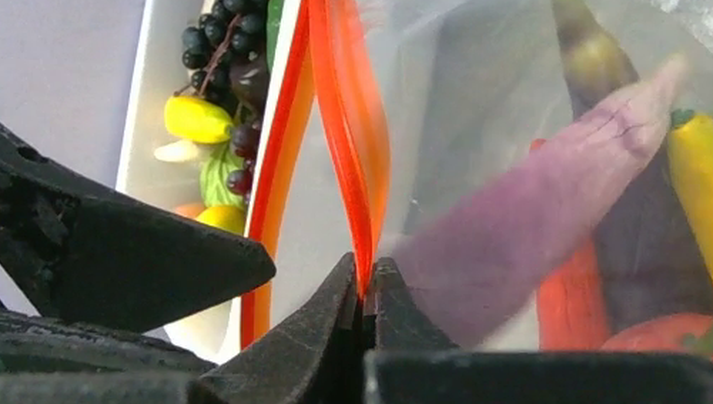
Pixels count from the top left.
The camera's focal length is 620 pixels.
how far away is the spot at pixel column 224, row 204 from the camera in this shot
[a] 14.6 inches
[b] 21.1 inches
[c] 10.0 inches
b
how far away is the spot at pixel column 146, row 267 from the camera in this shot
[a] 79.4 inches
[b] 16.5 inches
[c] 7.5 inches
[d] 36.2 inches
c
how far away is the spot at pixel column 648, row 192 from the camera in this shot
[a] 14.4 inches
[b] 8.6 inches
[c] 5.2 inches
b
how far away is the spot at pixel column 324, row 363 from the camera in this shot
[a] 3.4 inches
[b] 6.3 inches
a
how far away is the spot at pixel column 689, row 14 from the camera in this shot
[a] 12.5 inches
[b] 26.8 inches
a
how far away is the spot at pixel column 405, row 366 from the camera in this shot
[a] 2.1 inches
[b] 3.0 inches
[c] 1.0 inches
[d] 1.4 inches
d
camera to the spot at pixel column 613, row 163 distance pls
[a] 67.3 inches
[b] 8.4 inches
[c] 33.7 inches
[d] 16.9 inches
b
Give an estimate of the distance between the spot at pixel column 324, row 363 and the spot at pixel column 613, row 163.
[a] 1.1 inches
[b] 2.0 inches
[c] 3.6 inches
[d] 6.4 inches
d
